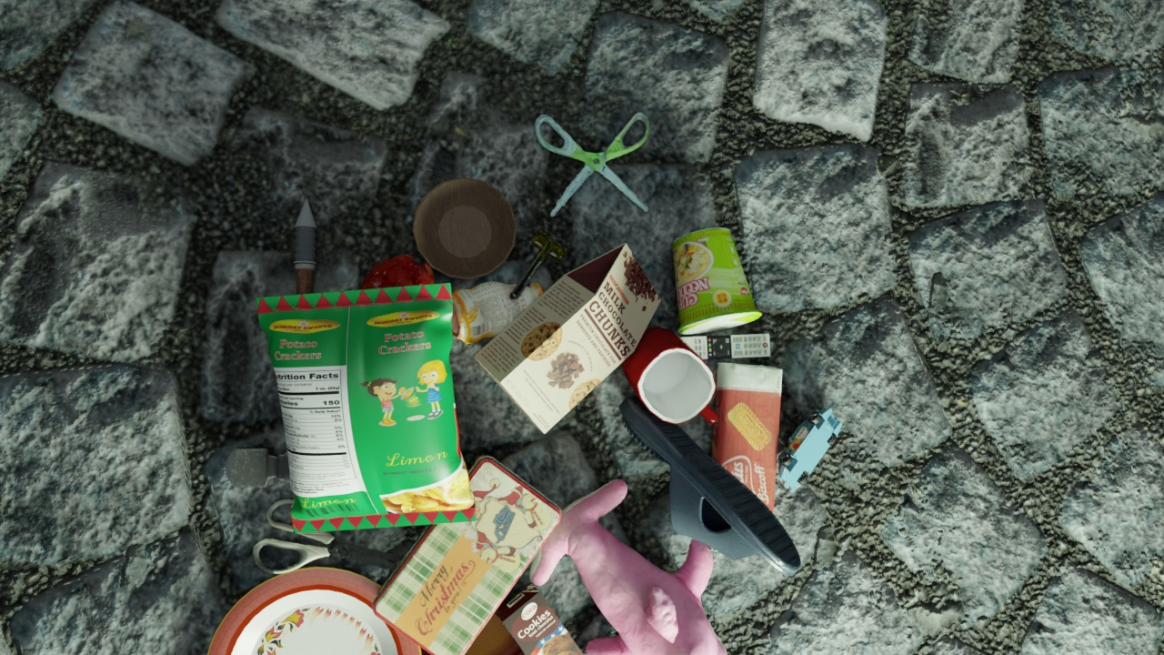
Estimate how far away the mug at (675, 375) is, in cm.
94.8
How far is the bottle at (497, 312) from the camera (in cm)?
94.8
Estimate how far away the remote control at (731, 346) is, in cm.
100.8
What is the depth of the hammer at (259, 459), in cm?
92.8
